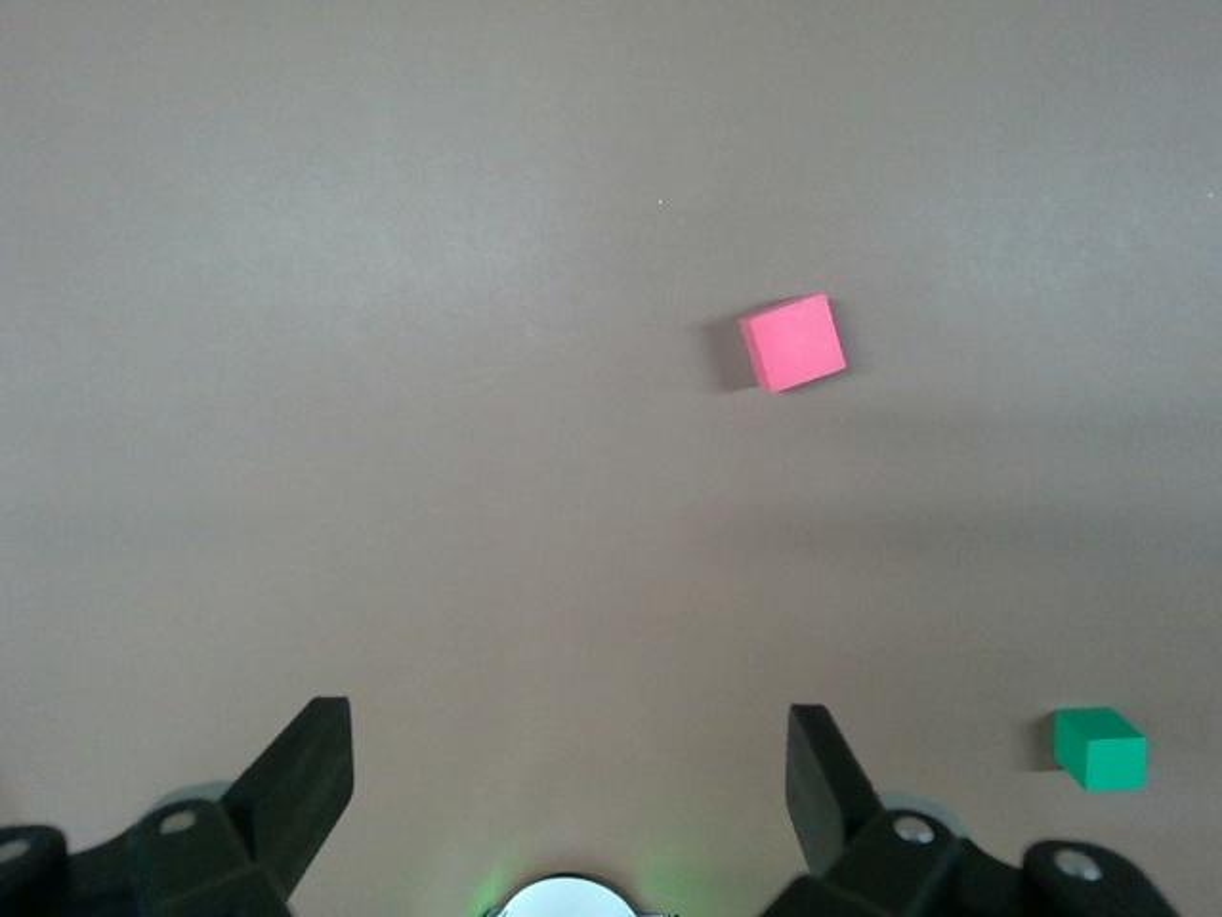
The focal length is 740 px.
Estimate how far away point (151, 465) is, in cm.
65.8
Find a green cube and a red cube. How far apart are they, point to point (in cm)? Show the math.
Green cube: at (1100, 747), depth ~ 62.8 cm
Red cube: at (793, 344), depth ~ 55.9 cm
Gap in the image plane ~ 43.6 cm
Depth gap = 62.8 - 55.9 = 6.9 cm
Straight-line distance = sqrt(gap in the image plane**2 + depth gap**2) = sqrt(43.6**2 + 6.9**2) = 44.1 cm
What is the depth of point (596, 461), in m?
0.64
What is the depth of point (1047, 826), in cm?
69.6
